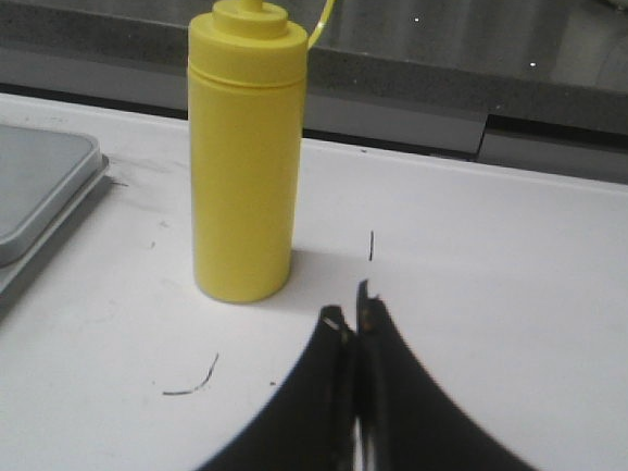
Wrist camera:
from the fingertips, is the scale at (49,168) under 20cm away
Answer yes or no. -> no
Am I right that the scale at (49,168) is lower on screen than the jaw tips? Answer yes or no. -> no
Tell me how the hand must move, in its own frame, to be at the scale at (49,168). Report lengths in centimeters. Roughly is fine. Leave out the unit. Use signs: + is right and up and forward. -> -21, -4, 26
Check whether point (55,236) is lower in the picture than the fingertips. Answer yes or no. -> no
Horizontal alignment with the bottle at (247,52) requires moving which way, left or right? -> left
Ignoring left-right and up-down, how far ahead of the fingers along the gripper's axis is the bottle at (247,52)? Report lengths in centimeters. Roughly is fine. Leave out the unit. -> 16
